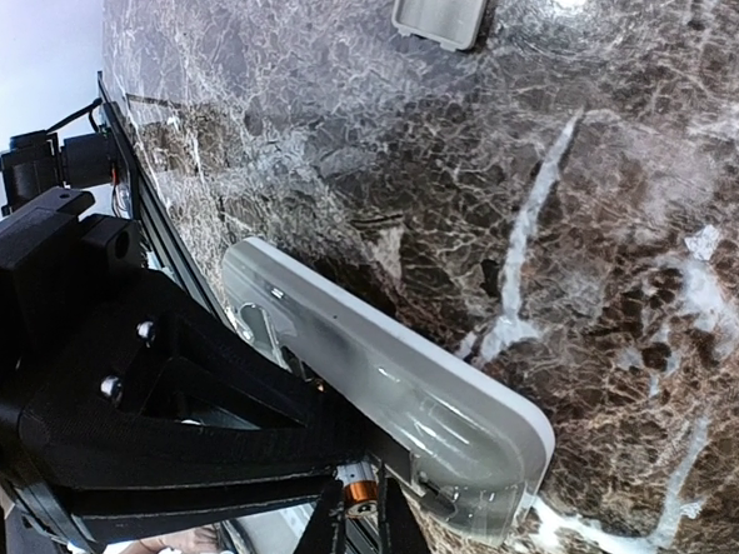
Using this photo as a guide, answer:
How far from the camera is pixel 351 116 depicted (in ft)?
0.370

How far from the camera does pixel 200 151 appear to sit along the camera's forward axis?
0.693ft

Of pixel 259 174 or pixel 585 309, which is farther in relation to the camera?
pixel 259 174

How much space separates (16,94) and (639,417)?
2.434ft

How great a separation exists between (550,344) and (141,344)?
95mm

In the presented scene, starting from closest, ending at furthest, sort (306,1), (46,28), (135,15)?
(306,1) → (135,15) → (46,28)

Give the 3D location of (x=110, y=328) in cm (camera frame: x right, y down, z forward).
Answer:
(-6.5, 1.3, 9.3)

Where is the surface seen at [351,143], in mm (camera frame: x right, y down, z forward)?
(-5, -37, 116)

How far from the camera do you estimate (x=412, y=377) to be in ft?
0.295

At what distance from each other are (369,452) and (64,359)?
0.079m

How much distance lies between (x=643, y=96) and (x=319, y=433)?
0.326 ft

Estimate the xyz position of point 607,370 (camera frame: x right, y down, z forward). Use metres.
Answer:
(0.047, 0.018, 0.075)

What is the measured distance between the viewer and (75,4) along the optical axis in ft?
1.355

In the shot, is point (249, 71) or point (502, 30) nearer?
point (502, 30)

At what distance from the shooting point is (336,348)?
0.107 meters

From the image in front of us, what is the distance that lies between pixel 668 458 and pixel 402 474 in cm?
6.3

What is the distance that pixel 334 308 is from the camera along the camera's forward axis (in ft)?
0.363

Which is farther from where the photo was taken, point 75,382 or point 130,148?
point 130,148

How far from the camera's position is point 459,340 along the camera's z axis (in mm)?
105

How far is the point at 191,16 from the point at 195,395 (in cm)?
18.9

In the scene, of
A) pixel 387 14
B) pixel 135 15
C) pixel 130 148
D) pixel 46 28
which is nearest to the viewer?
pixel 387 14

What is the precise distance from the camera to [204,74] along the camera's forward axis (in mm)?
184

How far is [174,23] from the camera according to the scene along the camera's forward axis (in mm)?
205
